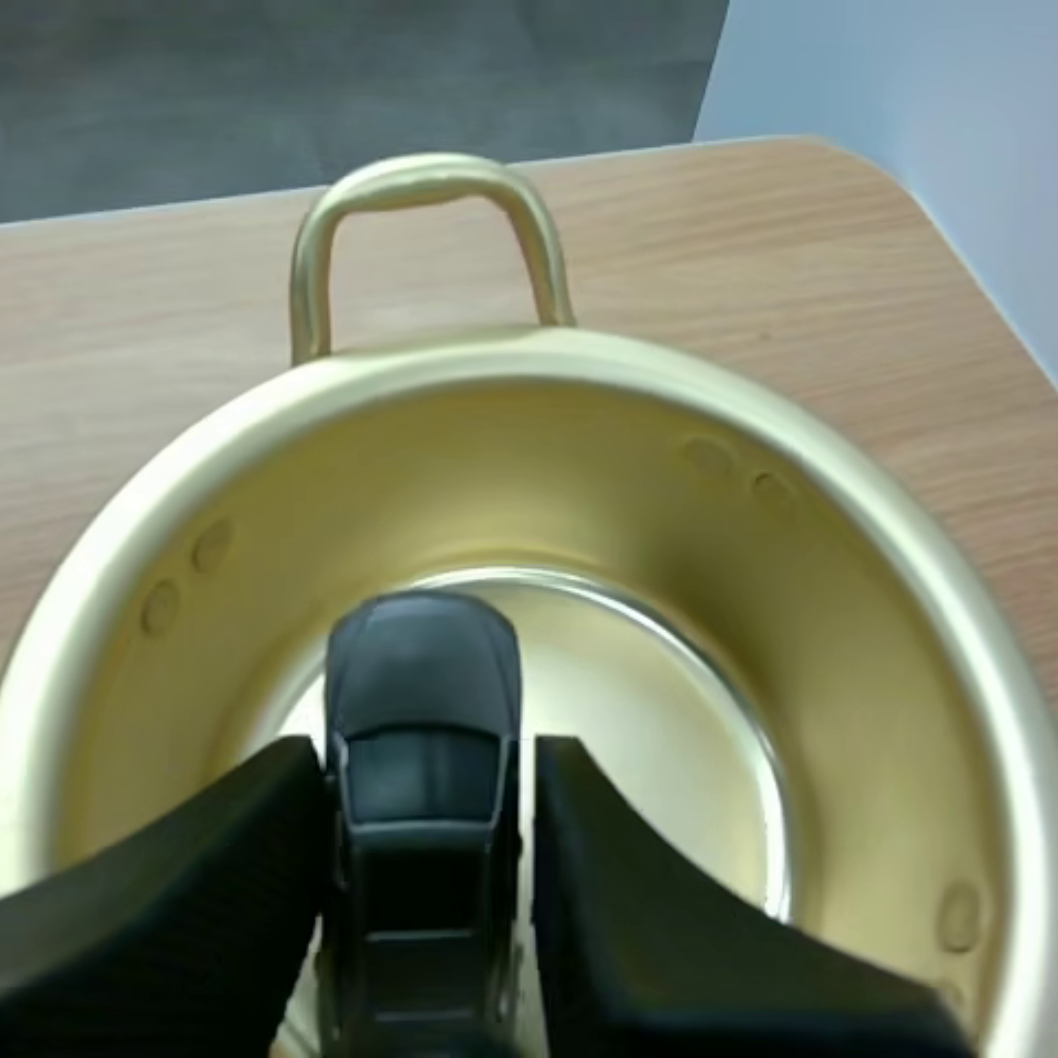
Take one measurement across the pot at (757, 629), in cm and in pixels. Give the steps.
Real size ≈ 14.5 cm
Opposite edges: (103, 513), (1016, 649)
Apparent size = √((1016 − 103)² + (649 − 513)²) = 923 px
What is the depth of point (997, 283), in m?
0.281
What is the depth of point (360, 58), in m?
1.494
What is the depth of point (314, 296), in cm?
16.0
